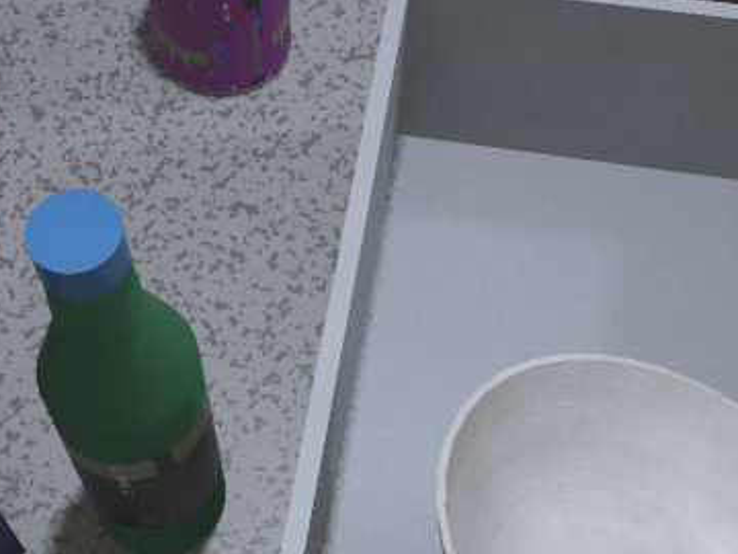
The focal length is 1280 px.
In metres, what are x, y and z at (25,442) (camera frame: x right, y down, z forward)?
(-0.161, 0.078, 0.590)

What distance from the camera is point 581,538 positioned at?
1.629 ft

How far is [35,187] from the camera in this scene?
660 millimetres

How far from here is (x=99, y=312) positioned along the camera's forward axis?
1.298 feet

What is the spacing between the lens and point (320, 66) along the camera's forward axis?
70.3cm

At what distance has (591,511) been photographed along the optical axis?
0.51 meters

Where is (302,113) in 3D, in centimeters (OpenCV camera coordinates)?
(-3.6, -8.7, 68.7)

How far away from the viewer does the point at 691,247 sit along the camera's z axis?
2.130 ft

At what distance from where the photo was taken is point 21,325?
24.42 inches

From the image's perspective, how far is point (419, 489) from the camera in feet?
1.91

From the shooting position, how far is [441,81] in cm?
63.5
